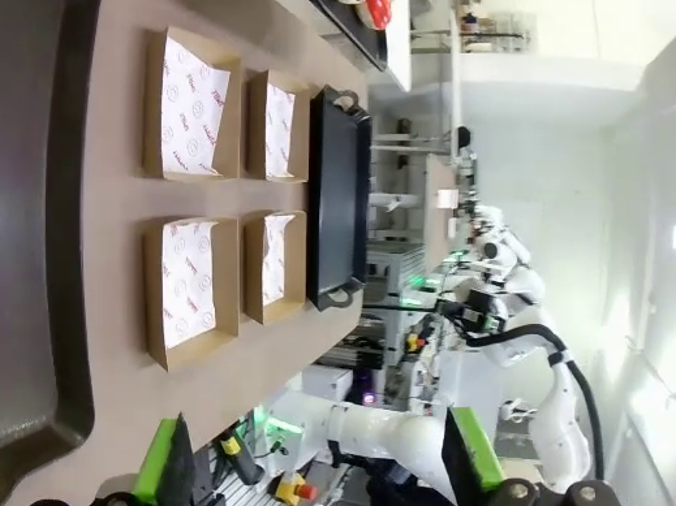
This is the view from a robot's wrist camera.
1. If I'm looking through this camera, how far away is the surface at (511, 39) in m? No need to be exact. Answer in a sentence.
In camera coordinates, the surface at (511, 39) has a depth of 4.2 metres.
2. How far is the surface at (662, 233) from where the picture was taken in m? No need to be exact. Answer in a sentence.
Measured from the camera, the surface at (662, 233) is 3.2 metres away.
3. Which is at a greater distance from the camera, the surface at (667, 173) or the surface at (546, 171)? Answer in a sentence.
When the surface at (667, 173) and the surface at (546, 171) are compared by camera distance, the farther is the surface at (546, 171).
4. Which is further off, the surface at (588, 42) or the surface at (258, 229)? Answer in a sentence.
Depth comparison of the surface at (588, 42) and the surface at (258, 229): the farther is the surface at (588, 42).
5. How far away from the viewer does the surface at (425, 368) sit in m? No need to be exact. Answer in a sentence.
From the viewpoint of this photo, the surface at (425, 368) is 2.8 metres away.
